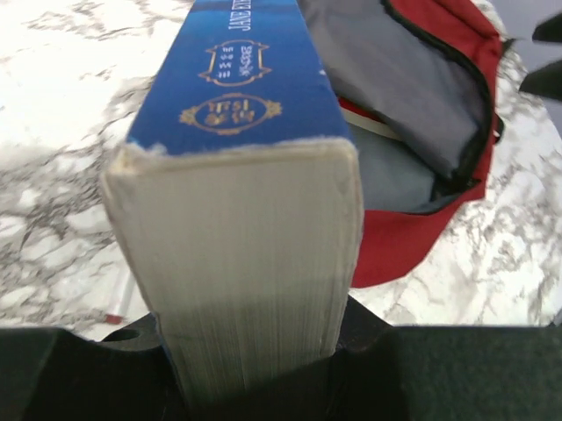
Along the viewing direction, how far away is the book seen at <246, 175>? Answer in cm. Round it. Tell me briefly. Depth: 5 cm.
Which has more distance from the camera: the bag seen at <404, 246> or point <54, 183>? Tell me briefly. Farther: the bag seen at <404, 246>
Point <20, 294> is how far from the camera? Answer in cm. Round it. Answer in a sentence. The depth is 27 cm.
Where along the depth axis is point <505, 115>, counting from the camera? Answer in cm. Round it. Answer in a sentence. It's 59 cm away.
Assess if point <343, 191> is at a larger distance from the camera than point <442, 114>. No
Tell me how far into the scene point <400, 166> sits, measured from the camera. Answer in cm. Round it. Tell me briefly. Somewhere near 44 cm.
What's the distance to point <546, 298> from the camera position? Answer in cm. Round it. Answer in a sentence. It's roughly 53 cm from the lens.
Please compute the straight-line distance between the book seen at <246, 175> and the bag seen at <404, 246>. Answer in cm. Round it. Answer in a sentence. It's about 36 cm.
